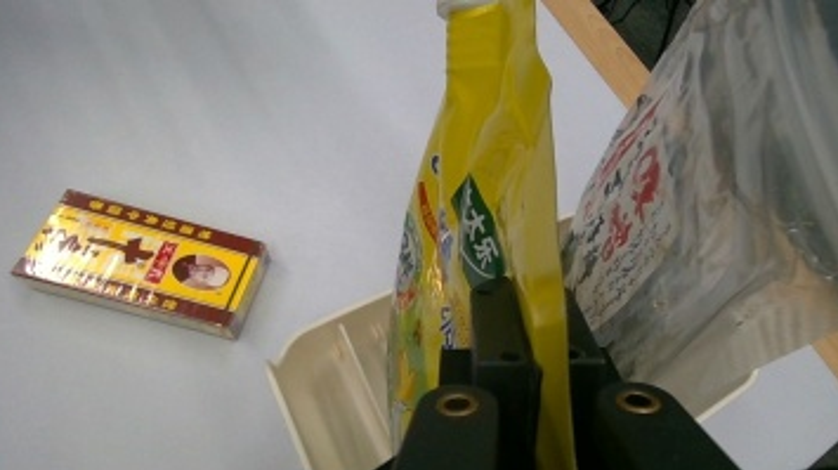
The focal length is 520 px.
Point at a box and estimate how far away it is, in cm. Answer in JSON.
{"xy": [121, 256], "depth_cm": 30.0}
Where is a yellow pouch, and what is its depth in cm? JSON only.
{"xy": [480, 237], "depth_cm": 11.8}
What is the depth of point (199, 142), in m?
0.365
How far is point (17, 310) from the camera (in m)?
0.299
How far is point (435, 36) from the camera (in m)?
0.451
